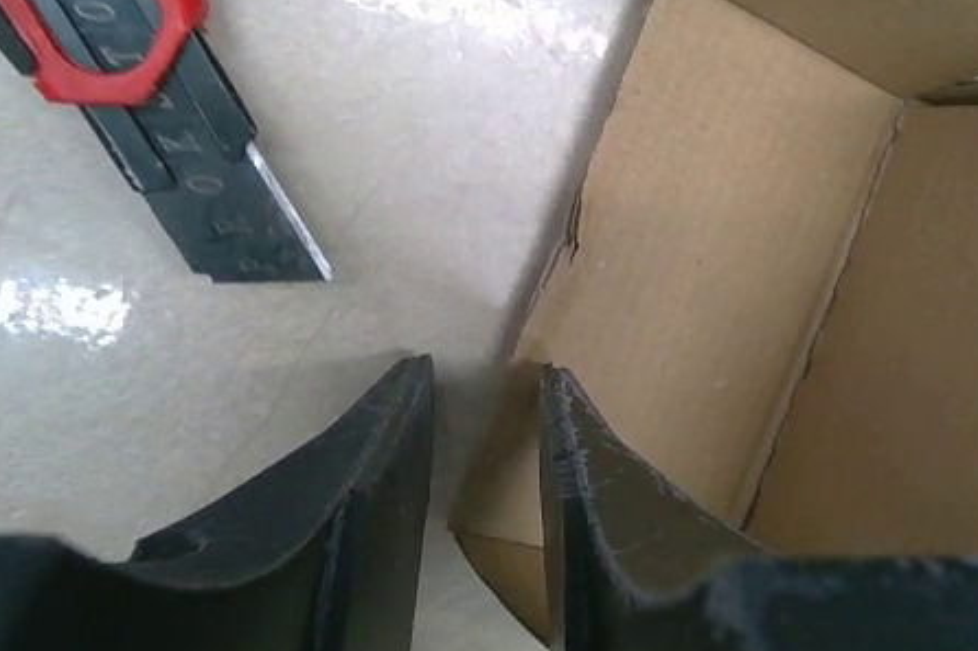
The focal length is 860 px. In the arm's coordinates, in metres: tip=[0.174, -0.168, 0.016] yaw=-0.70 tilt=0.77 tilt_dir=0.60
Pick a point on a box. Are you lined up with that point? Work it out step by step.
Box: at (891, 299)
Spot straight below the gripper: (476, 377)
Gap right in the picture ≈ 0.069 m
Gap up in the picture ≈ 0.015 m
Picture right, in the arm's axes = (cos(yaw), sin(yaw)) = (cos(-0.70), sin(-0.70)) = (0.765, -0.644)
Picture up, in the arm's axes = (-sin(yaw), cos(yaw)) = (0.644, 0.765)
Move = gap right * picture right + gap up * picture up = 0.069 * (0.765, -0.644) + 0.015 * (0.644, 0.765) = (0.062, -0.033) m
New position = tip + move = (0.174, -0.168) + (0.062, -0.033) = (0.236, -0.201) m
Distance to move = sqrt(0.062^2 + (-0.033)^2) = 0.070 m
Lined up (within 0.02 m)? 0.070 >= 0.02, so no
